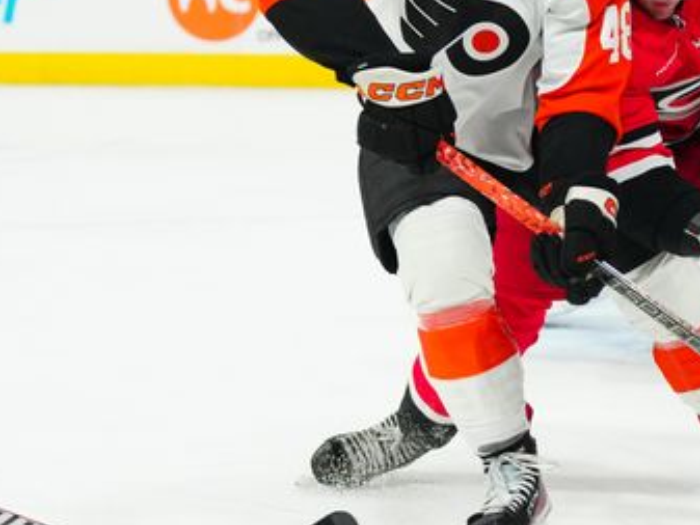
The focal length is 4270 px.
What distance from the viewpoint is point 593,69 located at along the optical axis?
560 centimetres

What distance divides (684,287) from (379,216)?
475 millimetres

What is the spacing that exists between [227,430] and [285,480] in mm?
652

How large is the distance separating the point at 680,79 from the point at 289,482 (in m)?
0.87

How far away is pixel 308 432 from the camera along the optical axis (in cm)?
720

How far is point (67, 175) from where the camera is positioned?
542 inches

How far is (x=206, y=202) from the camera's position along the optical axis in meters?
12.6

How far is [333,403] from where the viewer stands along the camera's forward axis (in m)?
7.64

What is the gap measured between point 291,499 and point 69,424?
3.34 feet

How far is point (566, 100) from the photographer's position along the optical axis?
5.60m

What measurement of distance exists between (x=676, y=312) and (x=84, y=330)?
309 cm

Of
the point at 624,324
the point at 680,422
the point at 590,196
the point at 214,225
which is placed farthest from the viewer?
the point at 214,225

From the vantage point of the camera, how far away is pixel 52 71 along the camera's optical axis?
64.7 feet

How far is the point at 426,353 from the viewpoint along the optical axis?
567cm

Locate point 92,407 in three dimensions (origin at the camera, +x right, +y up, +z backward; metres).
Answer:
(-0.45, -0.26, -7.53)

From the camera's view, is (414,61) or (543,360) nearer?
(414,61)

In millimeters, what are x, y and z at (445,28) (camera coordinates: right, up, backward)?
(132, 324, -5907)

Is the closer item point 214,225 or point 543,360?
point 543,360

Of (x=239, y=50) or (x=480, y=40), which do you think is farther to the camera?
(x=239, y=50)

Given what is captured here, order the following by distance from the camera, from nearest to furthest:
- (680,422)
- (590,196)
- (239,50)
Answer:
(590,196), (680,422), (239,50)

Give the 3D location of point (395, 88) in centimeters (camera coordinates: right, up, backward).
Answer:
(6, 22, -541)

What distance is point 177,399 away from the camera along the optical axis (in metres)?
7.65

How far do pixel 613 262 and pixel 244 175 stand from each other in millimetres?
7885
